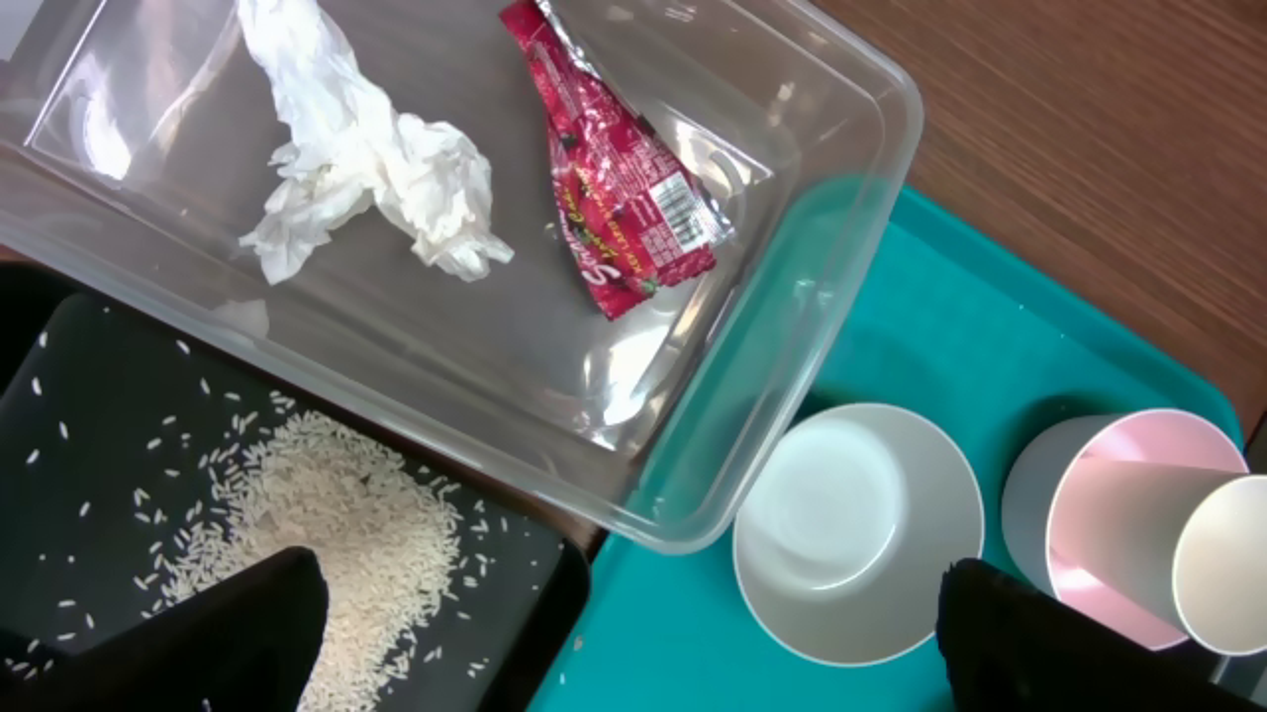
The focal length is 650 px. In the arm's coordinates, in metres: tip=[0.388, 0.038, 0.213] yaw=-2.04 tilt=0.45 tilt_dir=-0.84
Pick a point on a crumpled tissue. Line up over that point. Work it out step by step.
Crumpled tissue: pixel (367, 169)
Going straight down, the gripper lands at: (554, 410)
Error right in the image ≈ -0.073 m
Error up in the image ≈ 0.098 m
Image right, in the arm's axes = (cos(yaw), sin(yaw)) = (cos(-2.04), sin(-2.04)) = (-0.452, -0.892)
Image up, in the arm's axes = (-sin(yaw), cos(yaw)) = (0.892, -0.452)
Move = error right × image right + error up × image up = -0.073 × (-0.452, -0.892) + 0.098 × (0.892, -0.452) = (0.120, 0.021) m
Goal = tip + move = (0.388, 0.038) + (0.120, 0.021) = (0.508, 0.059) m
Length of the move = √(0.120² + 0.021²) = 0.122 m
Lined up before the move (within 0.02 m)? 0.122 ≥ 0.02, so no
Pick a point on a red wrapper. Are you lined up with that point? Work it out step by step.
Red wrapper: pixel (616, 198)
Going straight down, the gripper lands at: (554, 410)
Error right in the image ≈ 0.025 m
Error up in the image ≈ 0.096 m
Image right, in the arm's axes = (cos(yaw), sin(yaw)) = (cos(-2.04), sin(-2.04)) = (-0.452, -0.892)
Image up, in the arm's axes = (-sin(yaw), cos(yaw)) = (0.892, -0.452)
Move = error right × image right + error up × image up = 0.025 × (-0.452, -0.892) + 0.096 × (0.892, -0.452) = (0.074, -0.066) m
Goal = tip + move = (0.388, 0.038) + (0.074, -0.066) = (0.462, -0.028) m
Length of the move = √(0.074² + (-0.066)²) = 0.099 m
Lined up (within 0.02 m)? 0.099 ≥ 0.02, so no
